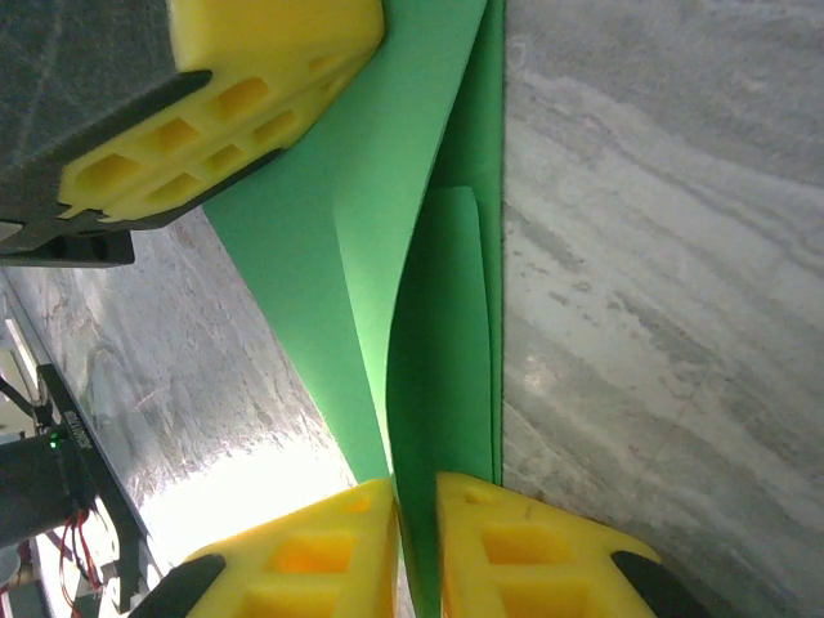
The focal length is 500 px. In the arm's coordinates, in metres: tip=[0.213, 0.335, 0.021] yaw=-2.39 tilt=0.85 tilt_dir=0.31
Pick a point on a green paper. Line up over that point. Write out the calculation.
Green paper: at (376, 325)
Where the gripper would land: (419, 499)
Gap right in the picture ≈ -0.012 m
Gap up in the picture ≈ 0.031 m
Picture right, in the arm's axes = (cos(yaw), sin(yaw)) = (cos(-2.39), sin(-2.39)) = (-0.731, -0.683)
Picture up, in the arm's axes = (-sin(yaw), cos(yaw)) = (0.683, -0.731)
Move = gap right · picture right + gap up · picture up = -0.012 · (-0.731, -0.683) + 0.031 · (0.683, -0.731) = (0.030, -0.014) m
Goal = tip + move = (0.213, 0.335) + (0.030, -0.014) = (0.243, 0.321) m
Distance to move = √(0.030² + (-0.014)²) = 0.033 m
Lined up already (within 0.02 m)? 0.033 ≥ 0.02, so no
